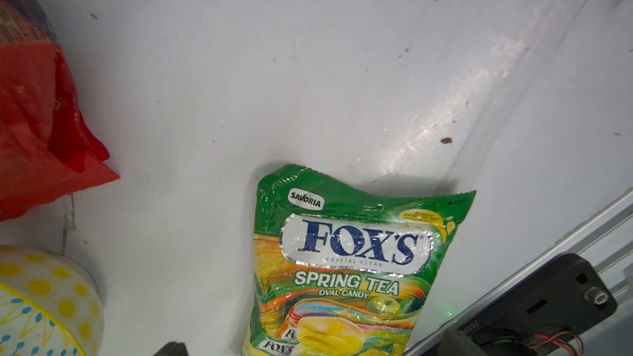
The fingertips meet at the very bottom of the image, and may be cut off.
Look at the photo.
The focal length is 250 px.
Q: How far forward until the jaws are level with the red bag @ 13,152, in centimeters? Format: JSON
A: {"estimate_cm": 4}
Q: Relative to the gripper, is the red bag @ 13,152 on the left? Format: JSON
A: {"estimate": true}
